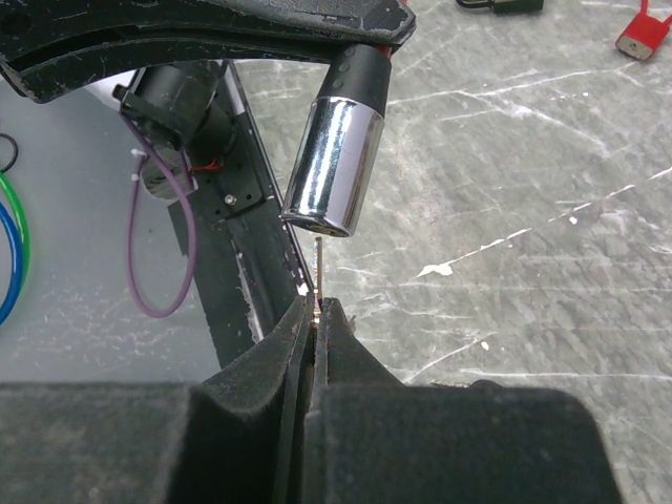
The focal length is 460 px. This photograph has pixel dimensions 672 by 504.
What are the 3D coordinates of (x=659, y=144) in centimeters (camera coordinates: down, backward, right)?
(-9.9, -41.6, 29.9)

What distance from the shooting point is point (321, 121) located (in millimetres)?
143

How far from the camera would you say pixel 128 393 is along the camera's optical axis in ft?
0.11

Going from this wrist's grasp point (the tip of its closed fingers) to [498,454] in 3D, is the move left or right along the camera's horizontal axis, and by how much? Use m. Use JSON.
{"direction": "right", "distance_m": 0.017}

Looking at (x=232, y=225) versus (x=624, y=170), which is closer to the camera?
(x=624, y=170)

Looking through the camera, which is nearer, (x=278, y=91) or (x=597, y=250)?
(x=597, y=250)

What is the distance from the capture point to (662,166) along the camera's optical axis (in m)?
0.41

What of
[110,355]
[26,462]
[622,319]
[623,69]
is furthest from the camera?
[110,355]

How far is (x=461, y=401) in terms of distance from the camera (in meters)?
0.03

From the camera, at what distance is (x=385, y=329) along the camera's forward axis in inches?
17.62

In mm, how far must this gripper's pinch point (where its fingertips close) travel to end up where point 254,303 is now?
346

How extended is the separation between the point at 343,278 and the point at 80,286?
12.86 inches

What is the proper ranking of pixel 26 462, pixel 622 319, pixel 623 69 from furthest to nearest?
pixel 623 69 > pixel 622 319 > pixel 26 462

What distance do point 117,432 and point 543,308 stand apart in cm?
43.6

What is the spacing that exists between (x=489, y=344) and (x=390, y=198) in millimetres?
173

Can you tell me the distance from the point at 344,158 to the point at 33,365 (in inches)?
22.47

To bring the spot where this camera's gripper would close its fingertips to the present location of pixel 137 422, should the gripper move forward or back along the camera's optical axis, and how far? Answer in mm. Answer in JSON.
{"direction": "back", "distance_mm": 118}

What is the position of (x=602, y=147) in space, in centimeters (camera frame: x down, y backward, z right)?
(-9.9, -42.9, 25.2)

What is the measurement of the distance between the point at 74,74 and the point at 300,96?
1.320 ft

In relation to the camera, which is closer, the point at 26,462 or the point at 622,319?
the point at 26,462

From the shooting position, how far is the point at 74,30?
128mm

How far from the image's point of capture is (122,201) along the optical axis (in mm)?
554

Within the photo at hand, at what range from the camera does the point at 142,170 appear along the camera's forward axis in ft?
1.81

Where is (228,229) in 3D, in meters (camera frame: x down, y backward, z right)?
(-0.025, -0.508, -0.120)

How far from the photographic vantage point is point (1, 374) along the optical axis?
1.816 feet

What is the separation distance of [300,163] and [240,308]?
36.5cm

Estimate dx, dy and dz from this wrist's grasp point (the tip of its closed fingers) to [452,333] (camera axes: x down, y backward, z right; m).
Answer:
(0.059, -0.281, 0.115)
